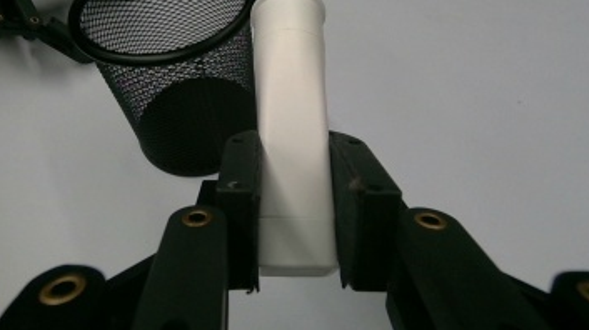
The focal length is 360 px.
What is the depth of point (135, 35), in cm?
21.8
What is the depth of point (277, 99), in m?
0.10
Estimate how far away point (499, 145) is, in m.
0.23
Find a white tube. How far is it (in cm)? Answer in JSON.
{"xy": [297, 230], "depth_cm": 8.4}
